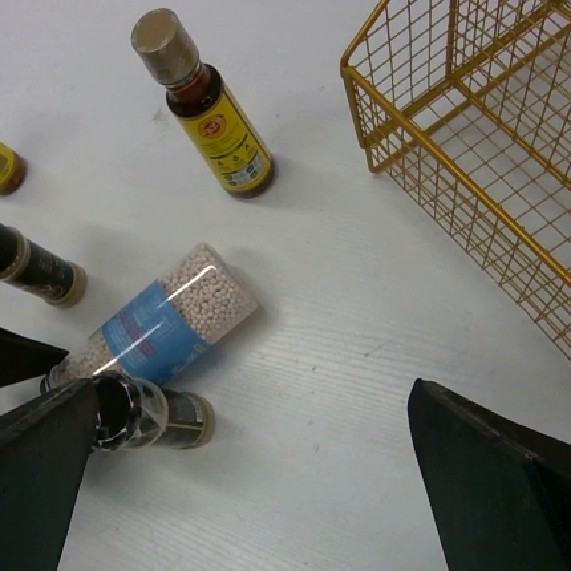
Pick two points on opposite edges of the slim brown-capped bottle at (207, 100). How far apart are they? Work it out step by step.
Physical size ≈ 3.3 cm
Edges: (180, 119), (226, 88)
Size in the image = √((226 - 180)² + (119 - 88)²) = 55 px
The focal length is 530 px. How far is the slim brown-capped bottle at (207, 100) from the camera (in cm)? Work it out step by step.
Distance = focal length × physical size / size in the image = 530 × 3.3 / 55 = 31.8 cm
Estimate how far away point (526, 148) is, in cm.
33.2
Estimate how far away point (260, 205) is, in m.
0.392
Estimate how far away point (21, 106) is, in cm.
50.8
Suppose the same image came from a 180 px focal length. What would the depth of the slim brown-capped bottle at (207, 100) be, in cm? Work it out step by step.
Distance = focal length × physical size / size in the image = 180 × 3.3 / 55 = 10.8 cm
